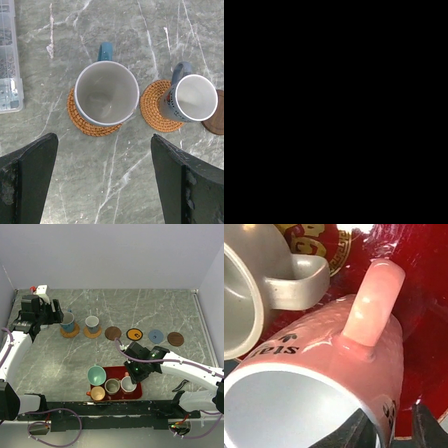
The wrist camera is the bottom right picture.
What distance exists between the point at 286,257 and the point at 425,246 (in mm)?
67

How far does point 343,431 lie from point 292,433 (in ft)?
0.21

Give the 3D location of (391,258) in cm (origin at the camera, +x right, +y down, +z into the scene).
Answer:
(2.9, -3.9, 18.0)

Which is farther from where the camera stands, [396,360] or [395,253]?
[395,253]

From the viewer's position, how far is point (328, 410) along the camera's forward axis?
0.569 feet

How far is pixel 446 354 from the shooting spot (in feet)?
0.64

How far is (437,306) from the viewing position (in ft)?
0.60

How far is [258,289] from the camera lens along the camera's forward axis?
0.494 feet

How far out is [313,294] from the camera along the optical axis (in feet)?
0.53

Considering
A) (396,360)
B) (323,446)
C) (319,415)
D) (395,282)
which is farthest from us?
(319,415)

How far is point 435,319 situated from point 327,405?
0.244 ft

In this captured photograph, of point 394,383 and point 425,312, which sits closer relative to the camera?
point 394,383

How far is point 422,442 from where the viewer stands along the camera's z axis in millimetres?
92

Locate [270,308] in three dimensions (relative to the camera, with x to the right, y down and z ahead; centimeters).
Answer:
(-2.7, -1.2, 15.9)

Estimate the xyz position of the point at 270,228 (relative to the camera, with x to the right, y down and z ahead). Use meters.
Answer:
(-0.030, -0.050, 0.178)

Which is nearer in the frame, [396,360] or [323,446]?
[323,446]

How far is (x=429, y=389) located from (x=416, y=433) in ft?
0.35

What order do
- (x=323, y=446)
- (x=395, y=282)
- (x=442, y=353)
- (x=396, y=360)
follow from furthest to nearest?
(x=442, y=353) → (x=396, y=360) → (x=395, y=282) → (x=323, y=446)

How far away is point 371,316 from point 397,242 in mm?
64

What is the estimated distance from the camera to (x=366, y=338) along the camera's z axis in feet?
0.42

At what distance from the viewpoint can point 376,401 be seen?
12.3 centimetres

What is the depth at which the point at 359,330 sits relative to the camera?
129 millimetres
